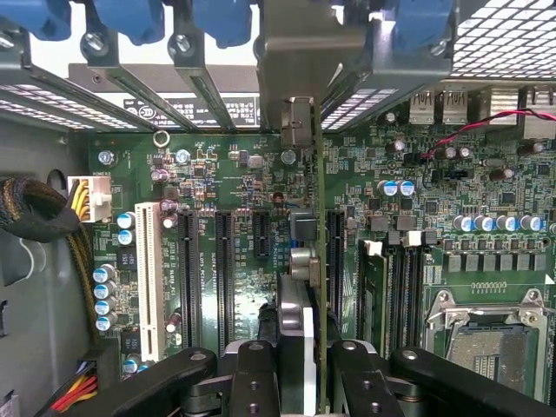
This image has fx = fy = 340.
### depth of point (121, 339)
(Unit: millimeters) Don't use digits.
One hundred ninety-three millimetres

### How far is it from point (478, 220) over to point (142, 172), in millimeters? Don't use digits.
One hundred ninety-three millimetres

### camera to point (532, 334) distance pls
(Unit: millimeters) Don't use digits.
Two hundred six millimetres

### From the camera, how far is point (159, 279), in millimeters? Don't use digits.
One hundred eighty-eight millimetres

